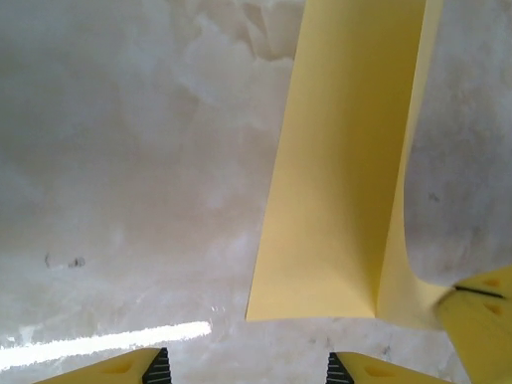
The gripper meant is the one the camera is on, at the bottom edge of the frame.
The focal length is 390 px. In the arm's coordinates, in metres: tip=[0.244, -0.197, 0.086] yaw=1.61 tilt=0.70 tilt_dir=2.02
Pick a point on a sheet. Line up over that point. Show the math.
Sheet: pixel (337, 173)
Where the gripper would land: (132, 284)
Gap right in the image ≈ 0.114 m
Gap up in the image ≈ 0.040 m
Image right, in the arm's axes = (cos(yaw), sin(yaw)) = (cos(1.61), sin(1.61)) = (-0.039, 0.999)
Image up, in the arm's axes = (-sin(yaw), cos(yaw)) = (-0.999, -0.039)
Move = gap right × image right + gap up × image up = 0.114 × (-0.039, 0.999) + 0.040 × (-0.999, -0.039) = (-0.044, 0.112) m
Target = tip + move = (0.244, -0.197) + (-0.044, 0.112) = (0.200, -0.085) m
Length of the move = √((-0.044)² + 0.112²) = 0.120 m
Lined up before the move (within 0.02 m)? 0.120 ≥ 0.02, so no
